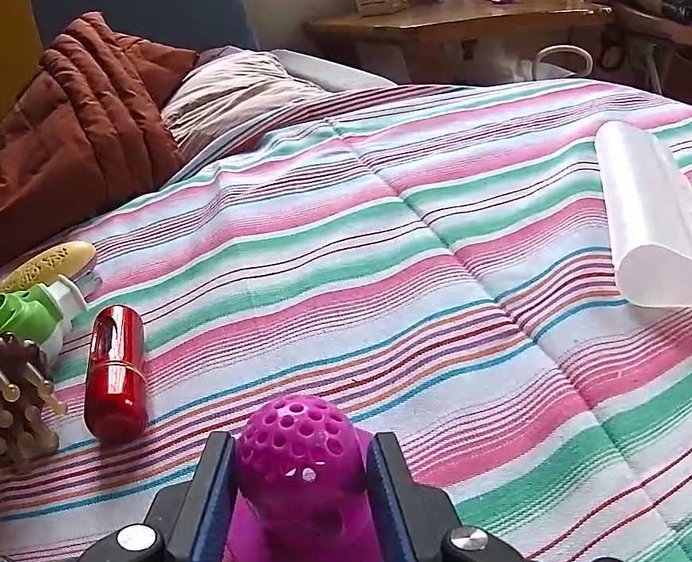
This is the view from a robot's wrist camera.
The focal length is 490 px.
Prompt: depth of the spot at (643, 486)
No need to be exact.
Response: 12 centimeters

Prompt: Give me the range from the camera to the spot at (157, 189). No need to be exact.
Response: 40 centimeters

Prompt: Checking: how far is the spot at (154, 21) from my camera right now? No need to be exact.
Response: 74 centimeters

